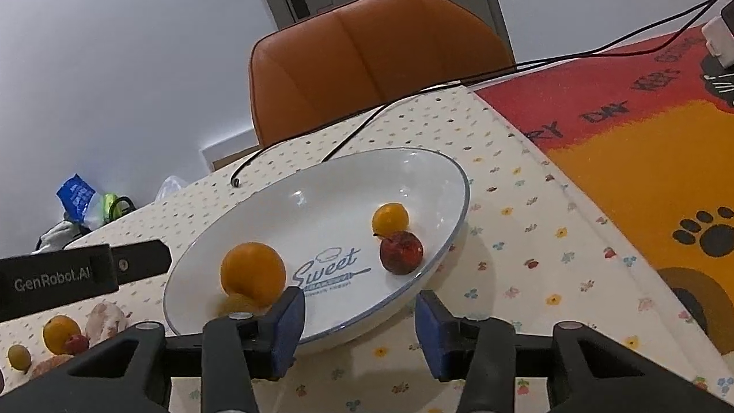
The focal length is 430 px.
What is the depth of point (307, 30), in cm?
72.6
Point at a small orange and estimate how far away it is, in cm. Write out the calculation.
Pixel: (254, 273)
Opposite edges: (245, 295), (265, 244)
Size in pixels = √((265 - 245)² + (295 - 244)²) = 55 px
Actual size ≈ 3.4 cm
Depth = focal length · actual size / size in pixels = 430 · 3.4 / 55 = 26.6 cm
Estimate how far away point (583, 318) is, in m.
0.17
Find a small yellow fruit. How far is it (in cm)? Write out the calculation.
Pixel: (392, 218)
Opposite edges: (371, 224), (407, 213)
Size in pixels = √((407 - 371)² + (224 - 213)²) = 38 px
Actual size ≈ 2.4 cm
Depth = focal length · actual size / size in pixels = 430 · 2.4 / 38 = 27.2 cm
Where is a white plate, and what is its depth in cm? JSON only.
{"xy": [315, 216], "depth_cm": 33.7}
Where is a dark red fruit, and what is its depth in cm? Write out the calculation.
Pixel: (401, 250)
Opposite edges: (379, 253), (423, 253)
Size in pixels = 423 - 379 = 44 px
Actual size ≈ 2.4 cm
Depth = focal length · actual size / size in pixels = 430 · 2.4 / 44 = 23.5 cm
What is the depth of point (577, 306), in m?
0.18
